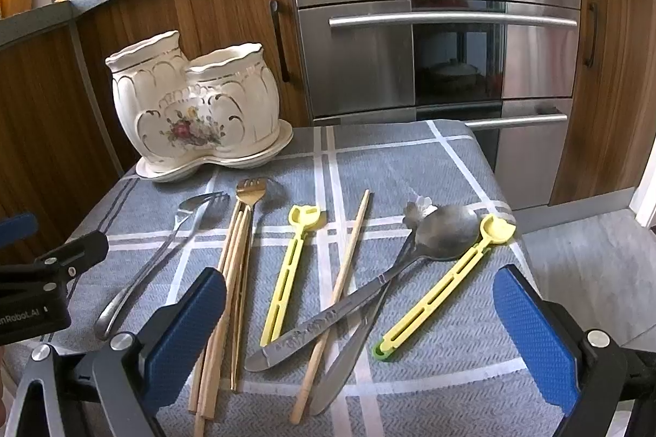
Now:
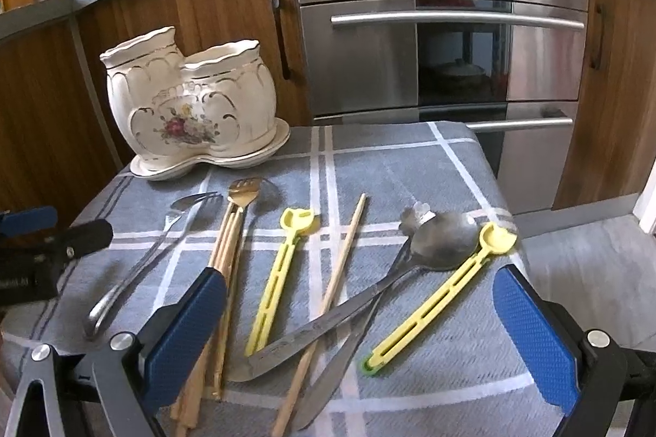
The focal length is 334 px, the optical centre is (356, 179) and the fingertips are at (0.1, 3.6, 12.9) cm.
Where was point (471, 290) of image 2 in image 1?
[474, 278]
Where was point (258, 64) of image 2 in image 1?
[262, 67]
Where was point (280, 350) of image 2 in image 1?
[294, 340]
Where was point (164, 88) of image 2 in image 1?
[170, 91]
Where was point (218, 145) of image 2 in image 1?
[224, 146]
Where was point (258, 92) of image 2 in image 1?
[262, 94]
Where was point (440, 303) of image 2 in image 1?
[446, 290]
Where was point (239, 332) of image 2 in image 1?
[253, 325]
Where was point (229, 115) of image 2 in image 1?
[235, 117]
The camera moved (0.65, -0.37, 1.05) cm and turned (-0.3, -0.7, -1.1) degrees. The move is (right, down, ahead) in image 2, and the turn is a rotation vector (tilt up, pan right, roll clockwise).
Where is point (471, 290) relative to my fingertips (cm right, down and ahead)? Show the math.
Match in image 1: (474, 278)
Lens distortion: too large to triangulate
Estimated depth ≈ 18.5 cm
Right of the camera ≈ 6.9 cm
Down from the camera ≈ 6.6 cm
From the fingertips = (right, down, depth) − fingertips = (6.9, 6.6, 18.5) − (0.1, 3.6, 12.9) = (6.8, 3.0, 5.6) cm
Between the fingers? no
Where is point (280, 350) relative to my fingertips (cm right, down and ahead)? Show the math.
Match in image 1: (294, 340)
Lens distortion: too large to triangulate
Estimated depth ≈ 15.4 cm
Right of the camera ≈ -3.9 cm
Down from the camera ≈ 8.9 cm
From the fingertips = (right, down, depth) − fingertips = (-3.9, 8.9, 15.4) − (0.1, 3.6, 12.9) = (-4.0, 5.3, 2.5) cm
Between the fingers? no
